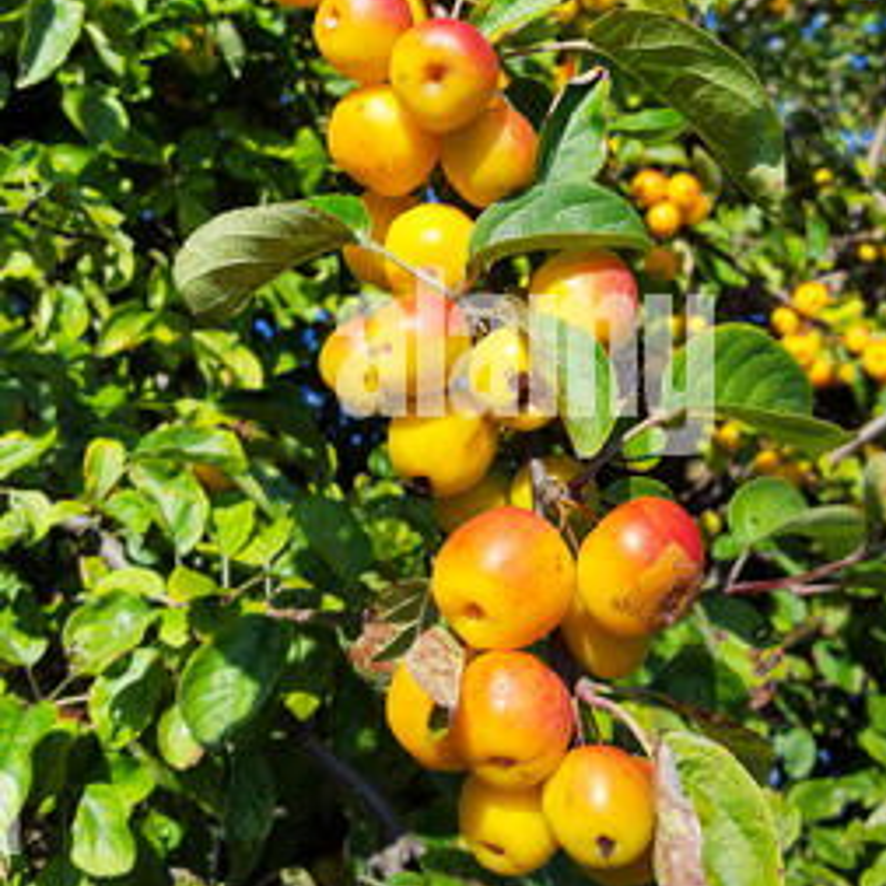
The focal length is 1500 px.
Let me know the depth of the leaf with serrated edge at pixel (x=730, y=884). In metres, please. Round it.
0.33 metres

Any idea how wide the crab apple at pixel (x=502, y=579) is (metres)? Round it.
0.03 metres

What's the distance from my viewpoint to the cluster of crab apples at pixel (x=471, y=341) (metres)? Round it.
0.35 metres

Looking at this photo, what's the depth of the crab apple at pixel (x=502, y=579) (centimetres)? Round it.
33 centimetres

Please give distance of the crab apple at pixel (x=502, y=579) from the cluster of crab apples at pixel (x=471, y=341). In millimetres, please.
59 millimetres

